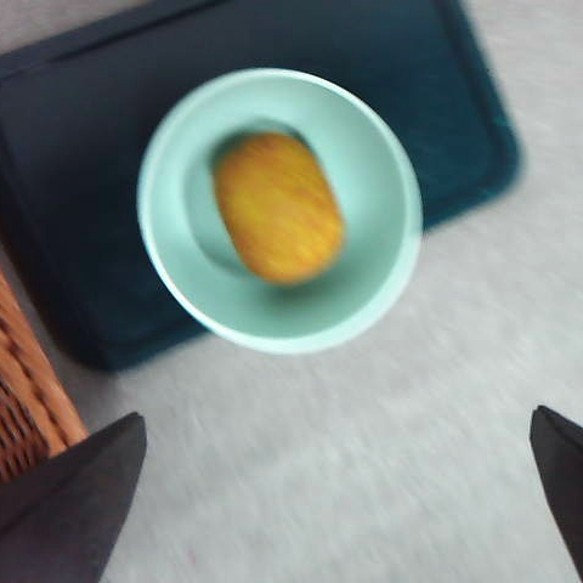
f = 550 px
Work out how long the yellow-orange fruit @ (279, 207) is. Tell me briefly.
Roughly 0.075 m at its longest.

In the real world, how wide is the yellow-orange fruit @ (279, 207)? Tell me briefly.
Just about 0.053 m.

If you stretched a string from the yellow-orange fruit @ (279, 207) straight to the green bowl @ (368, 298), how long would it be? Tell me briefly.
About 0.060 m.

